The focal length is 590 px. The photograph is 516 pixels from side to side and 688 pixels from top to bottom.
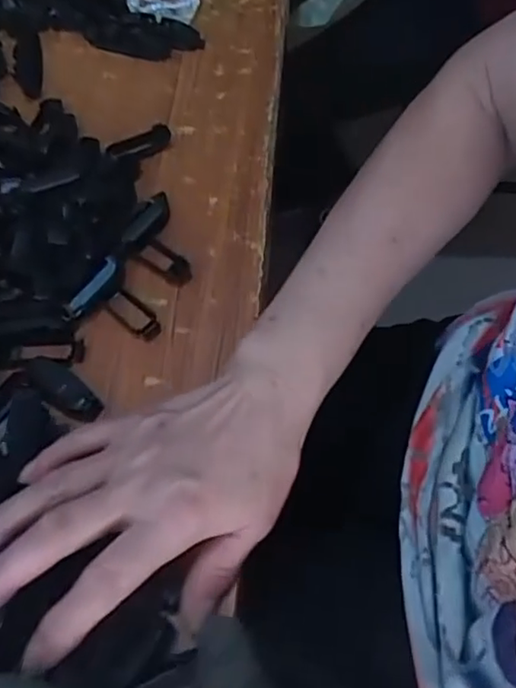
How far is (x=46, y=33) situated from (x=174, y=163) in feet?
0.663

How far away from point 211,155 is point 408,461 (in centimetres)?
28.0

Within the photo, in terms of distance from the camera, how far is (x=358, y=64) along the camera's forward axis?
27.57 inches

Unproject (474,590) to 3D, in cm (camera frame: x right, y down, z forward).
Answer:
(12.4, 13.7, 34.3)

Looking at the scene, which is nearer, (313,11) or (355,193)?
(355,193)

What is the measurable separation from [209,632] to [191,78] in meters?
0.416

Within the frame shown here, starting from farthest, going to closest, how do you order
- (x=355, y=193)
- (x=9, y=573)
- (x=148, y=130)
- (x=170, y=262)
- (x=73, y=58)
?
1. (x=73, y=58)
2. (x=148, y=130)
3. (x=170, y=262)
4. (x=355, y=193)
5. (x=9, y=573)

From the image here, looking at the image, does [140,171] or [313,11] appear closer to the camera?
[140,171]

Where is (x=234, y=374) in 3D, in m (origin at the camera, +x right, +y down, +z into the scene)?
(-0.011, 0.015, 0.326)

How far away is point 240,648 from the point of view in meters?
0.296

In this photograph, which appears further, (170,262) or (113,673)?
(170,262)

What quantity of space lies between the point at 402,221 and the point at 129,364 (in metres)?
0.193

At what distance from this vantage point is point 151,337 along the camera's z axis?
39.7 centimetres

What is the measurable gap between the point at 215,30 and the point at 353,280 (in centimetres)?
33.9

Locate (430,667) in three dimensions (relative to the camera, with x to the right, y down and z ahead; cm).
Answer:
(10.6, 19.2, 37.5)

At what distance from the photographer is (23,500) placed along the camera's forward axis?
0.308m

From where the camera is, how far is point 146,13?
0.520 meters

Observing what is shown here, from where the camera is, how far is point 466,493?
369mm

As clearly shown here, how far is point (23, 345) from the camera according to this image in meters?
0.399

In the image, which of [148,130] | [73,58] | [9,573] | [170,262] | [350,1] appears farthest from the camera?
[350,1]

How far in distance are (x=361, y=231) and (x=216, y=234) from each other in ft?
0.439

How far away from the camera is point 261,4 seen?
544mm

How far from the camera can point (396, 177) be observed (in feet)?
1.108
